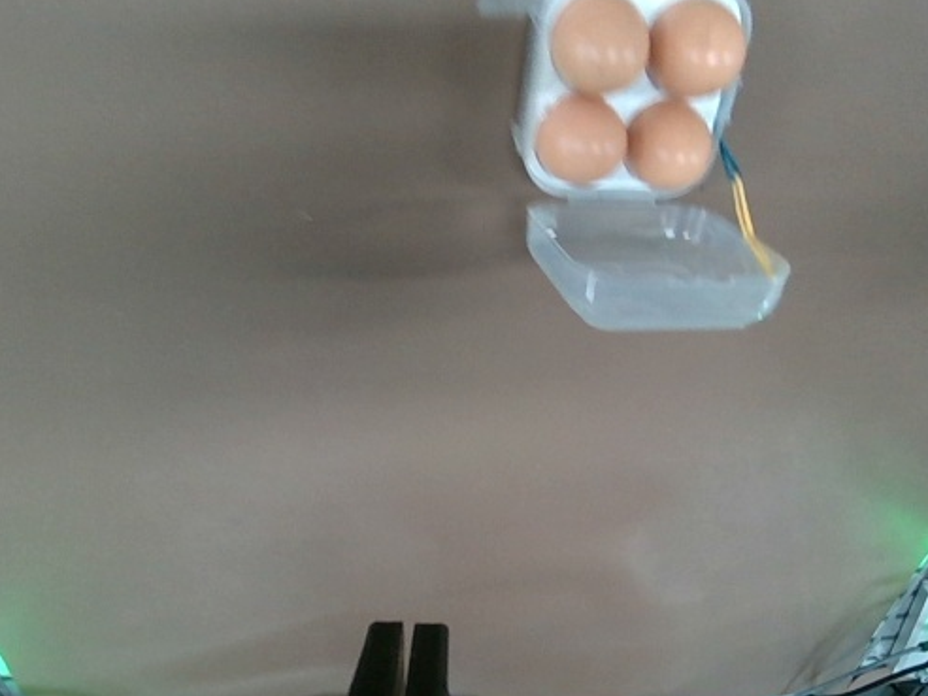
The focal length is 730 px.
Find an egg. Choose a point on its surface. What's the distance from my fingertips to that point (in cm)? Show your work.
Where the fingertips would meet: pixel (408, 667), depth: about 16.4 cm
Egg: pixel (596, 38), depth: about 32.2 cm
Ahead = object depth - fingertip depth = 32.2 - 16.4 = 15.8 cm
Right of the fingertips: about 7.3 cm
Down from the fingertips: about -21.8 cm
Straight-line distance = sqrt(ahead^2 + right^2 + down^2) = sqrt(15.8^2 + 7.3^2 + (-21.8)^2) = 27.9 cm
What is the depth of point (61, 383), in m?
0.419
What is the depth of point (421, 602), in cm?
60.4
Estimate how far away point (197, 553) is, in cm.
52.3
